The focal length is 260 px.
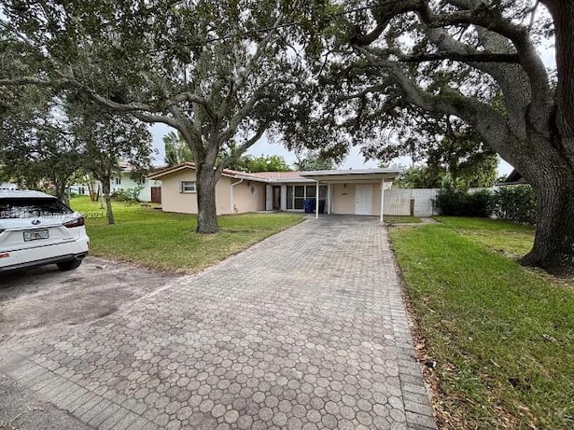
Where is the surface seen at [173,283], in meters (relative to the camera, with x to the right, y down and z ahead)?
(-2.02, 1.21, 4.52)

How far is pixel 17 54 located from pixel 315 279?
26.7ft

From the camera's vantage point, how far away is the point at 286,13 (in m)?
4.29

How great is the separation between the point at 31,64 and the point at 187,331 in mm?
6785

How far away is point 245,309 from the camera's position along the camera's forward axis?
11.7 feet

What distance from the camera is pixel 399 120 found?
11826mm

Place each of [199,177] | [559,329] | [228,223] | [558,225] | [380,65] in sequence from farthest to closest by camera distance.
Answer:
1. [228,223]
2. [199,177]
3. [380,65]
4. [558,225]
5. [559,329]

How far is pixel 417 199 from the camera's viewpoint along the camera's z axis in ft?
57.6

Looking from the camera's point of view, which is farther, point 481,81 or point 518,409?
point 481,81

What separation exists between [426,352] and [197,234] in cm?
783

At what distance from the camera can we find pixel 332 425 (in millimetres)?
1786

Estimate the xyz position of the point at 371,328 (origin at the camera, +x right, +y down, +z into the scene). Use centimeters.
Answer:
(101, 138, 314)

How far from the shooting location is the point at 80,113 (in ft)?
28.6

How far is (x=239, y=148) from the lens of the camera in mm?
9845

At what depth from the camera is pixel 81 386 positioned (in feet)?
6.89

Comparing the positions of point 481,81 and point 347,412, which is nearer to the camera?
point 347,412

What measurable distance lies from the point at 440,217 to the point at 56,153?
63.3 ft

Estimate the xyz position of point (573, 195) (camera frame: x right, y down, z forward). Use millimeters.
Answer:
(5256, -359, 4831)

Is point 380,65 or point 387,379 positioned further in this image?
point 380,65

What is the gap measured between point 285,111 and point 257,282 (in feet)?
23.4

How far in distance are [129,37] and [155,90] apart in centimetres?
285

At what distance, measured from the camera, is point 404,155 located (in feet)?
45.9

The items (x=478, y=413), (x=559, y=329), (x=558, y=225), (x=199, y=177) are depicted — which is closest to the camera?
(x=478, y=413)
